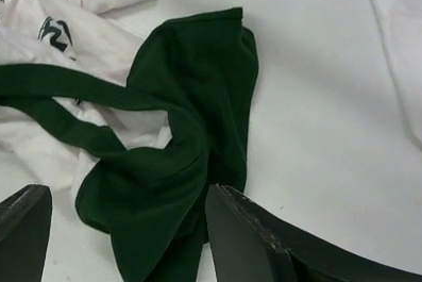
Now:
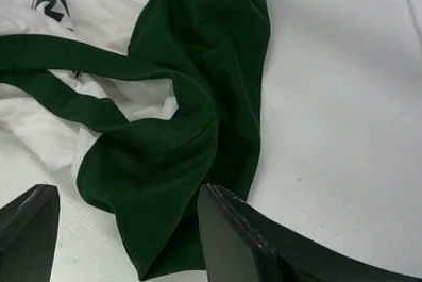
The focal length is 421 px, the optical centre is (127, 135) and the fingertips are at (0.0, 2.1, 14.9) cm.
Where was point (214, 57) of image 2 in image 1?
[206, 92]
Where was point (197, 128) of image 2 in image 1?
[189, 158]
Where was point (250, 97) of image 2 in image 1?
[238, 130]
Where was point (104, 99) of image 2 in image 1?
[103, 127]
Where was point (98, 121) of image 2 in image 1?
[97, 147]
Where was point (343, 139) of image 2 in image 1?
[323, 172]
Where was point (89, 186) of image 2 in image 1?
[87, 208]
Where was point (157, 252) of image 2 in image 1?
[148, 272]
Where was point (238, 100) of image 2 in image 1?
[227, 132]
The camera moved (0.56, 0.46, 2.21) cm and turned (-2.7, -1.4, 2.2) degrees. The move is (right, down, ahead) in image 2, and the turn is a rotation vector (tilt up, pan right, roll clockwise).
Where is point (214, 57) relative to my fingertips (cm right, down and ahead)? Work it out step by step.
Same point in image 1: (206, 92)
Lens distortion: small
Without the rotation = (206, 92) rotated by (2.7, 1.4, -2.2) degrees = (215, 68)
Disparity in y = 68 − 57 = 11 px
Pixels from centre = 68 − 135 = -67 px
Depth = (focal length × move down − pixels from centre × move ahead) ÷ disparity = (421 × 0.46 − (-67) × 2.21) ÷ 11 = (193.66 − (-148.07)) ÷ 11 = 341.73 ÷ 11 = 31.1 cm
Right of the camera = (x − centre x) × depth ÷ focal length = (214 − 127) × 31.1 ÷ 421 = 6.4 cm
Down from the camera = (y − centre y) × depth ÷ focal length = (57 − 135) × 31.1 ÷ 421 = -5.8 cm
From the fingertips = (right, down, depth) − fingertips = (6.4, -5.8, 31.1) − (0.0, 2.1, 14.9) = (6.4, -7.9, 16.2) cm
Between the fingers? no
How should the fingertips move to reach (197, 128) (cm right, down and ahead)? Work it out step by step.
Same point in image 1: (189, 158)
Lens distortion: small
Without the rotation = (189, 158) rotated by (2.7, 1.4, -2.2) degrees = (200, 136)
Disparity in y = 136 − 128 = 8 px, too small to triangulate
Depth by eye ≈ 25.8 cm
Right of the camera = (x − centre x) × depth ÷ focal length = (197 − 127) × 25.8 ÷ 421 = 4.3 cm
Down from the camera = (y − centre y) × depth ÷ focal length = (128 − 135) × 25.8 ÷ 421 = -0.4 cm
From the fingertips = (right, down, depth) − fingertips = (4.3, -0.4, 25.8) − (0.0, 2.1, 14.9) = (4.3, -2.5, 10.9) cm
Between the fingers? no
